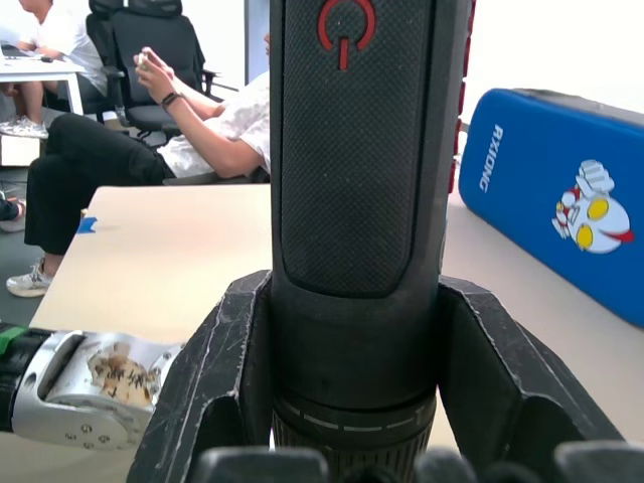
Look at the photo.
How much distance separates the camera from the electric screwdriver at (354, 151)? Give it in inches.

Approximately 2.5 inches.

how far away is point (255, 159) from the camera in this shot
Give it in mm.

The camera is 1157 millimetres from point (255, 159).

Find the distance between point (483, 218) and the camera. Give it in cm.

62.7 centimetres from the camera.

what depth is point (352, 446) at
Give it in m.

Estimated at 0.078 metres.

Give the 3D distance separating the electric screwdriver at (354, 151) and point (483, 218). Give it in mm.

Just about 616 millimetres.

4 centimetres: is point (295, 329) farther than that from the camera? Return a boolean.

true

